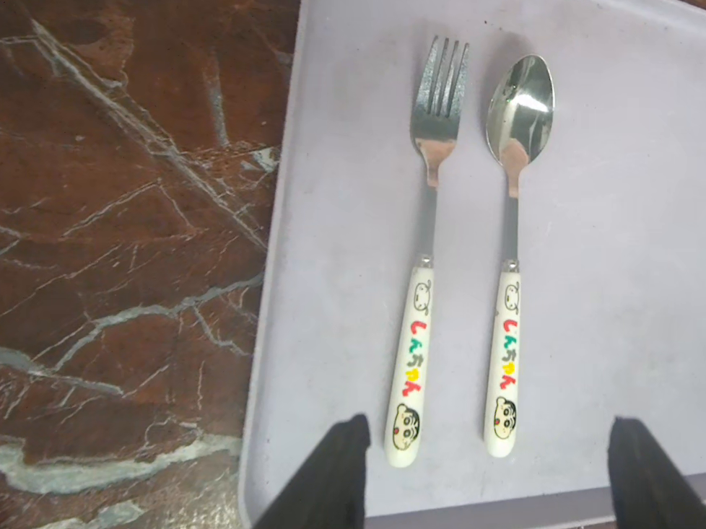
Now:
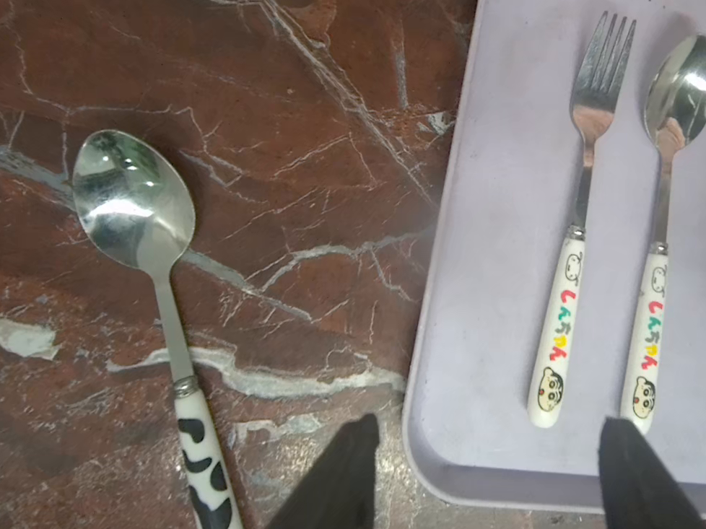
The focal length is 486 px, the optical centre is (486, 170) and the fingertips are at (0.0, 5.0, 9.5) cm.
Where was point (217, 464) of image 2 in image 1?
out of view
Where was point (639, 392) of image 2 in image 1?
[500, 413]
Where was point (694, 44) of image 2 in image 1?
[527, 64]
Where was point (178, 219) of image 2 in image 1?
out of view
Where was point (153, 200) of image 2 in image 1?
out of view
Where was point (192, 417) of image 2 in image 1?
out of view
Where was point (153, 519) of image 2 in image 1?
out of view
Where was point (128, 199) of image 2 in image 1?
out of view
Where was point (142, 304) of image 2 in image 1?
out of view
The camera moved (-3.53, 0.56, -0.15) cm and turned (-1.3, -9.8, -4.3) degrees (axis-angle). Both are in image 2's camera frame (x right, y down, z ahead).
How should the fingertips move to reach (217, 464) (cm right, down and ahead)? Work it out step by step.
Same point in image 1: out of view, so can't triangulate
Estimated depth: about 19.1 cm
Right of the camera: about -10.6 cm
Down from the camera: about 10.8 cm
From the fingertips = (right, down, depth) - fingertips = (-10.6, 10.8, 19.1) - (0.0, 5.0, 9.5) = (-10.6, 5.8, 9.6) cm
Would the fingertips close on that exact spot? no
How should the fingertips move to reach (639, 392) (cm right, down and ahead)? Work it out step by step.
Same point in image 1: (500, 413)
Lens distortion: small
With the camera's turn undone = (500, 413) rotated by (1.3, 9.8, 4.3) degrees = (566, 407)
Shift in x = 566 - 639 = -73 px
Pixels from centre = 566 - 486 = 80 px
Depth = (focal length * move right - pixels from centre * move ahead) / shift = (486 * (-3.53) - 80 * (-0.15)) / (-73) = (-1715.58 - (-12)) / (-73) = -1703.58 / (-73) = 23.3 cm
Right of the camera: about 7.4 cm
Down from the camera: about 10.0 cm
From the fingertips = (right, down, depth) - fingertips = (7.4, 10.0, 23.3) - (0.0, 5.0, 9.5) = (7.4, 5.0, 13.8) cm
Would the fingertips close on that exact spot? no
